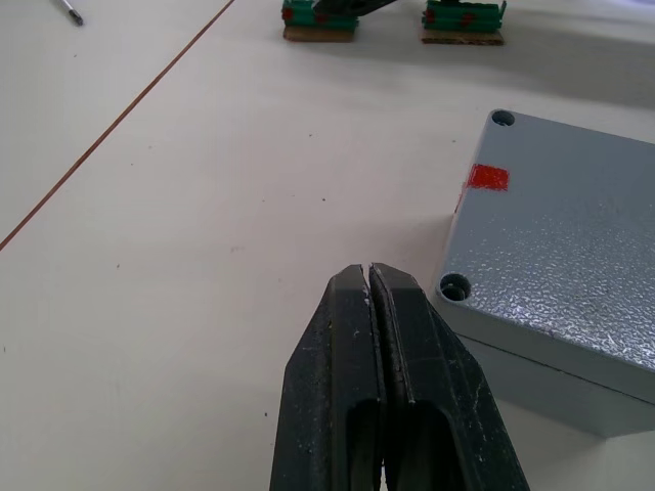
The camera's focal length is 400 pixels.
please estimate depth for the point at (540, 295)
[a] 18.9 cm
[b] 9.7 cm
b

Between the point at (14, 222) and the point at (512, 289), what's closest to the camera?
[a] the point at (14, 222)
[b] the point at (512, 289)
b

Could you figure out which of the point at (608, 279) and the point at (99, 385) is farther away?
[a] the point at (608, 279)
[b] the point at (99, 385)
b

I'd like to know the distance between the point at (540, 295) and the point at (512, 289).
0.7 cm.

